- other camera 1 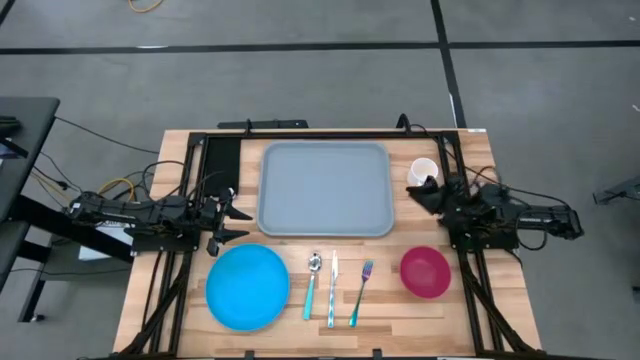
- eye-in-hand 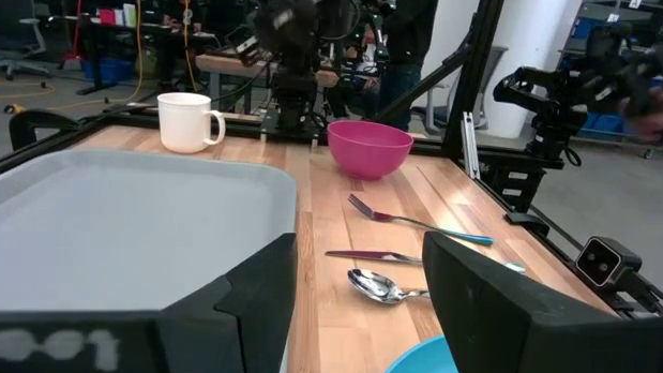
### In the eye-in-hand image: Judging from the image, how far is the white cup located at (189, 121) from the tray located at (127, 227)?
Between the white cup located at (189, 121) and the tray located at (127, 227), the distance is 0.8 feet.

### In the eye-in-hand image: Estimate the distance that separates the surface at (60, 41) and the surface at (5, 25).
distance from the surface at (60, 41) to the surface at (5, 25) is roughly 1.6 feet

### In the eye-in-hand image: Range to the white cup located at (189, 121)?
The white cup located at (189, 121) sits 1.9 feet from the camera.

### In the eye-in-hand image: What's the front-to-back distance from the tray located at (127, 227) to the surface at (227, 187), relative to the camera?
Behind the tray located at (127, 227), at a greater camera distance, sits the surface at (227, 187), by 0.4 feet.

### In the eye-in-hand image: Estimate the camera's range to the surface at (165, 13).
Relative to the camera, the surface at (165, 13) sits at a depth of 13.2 feet.

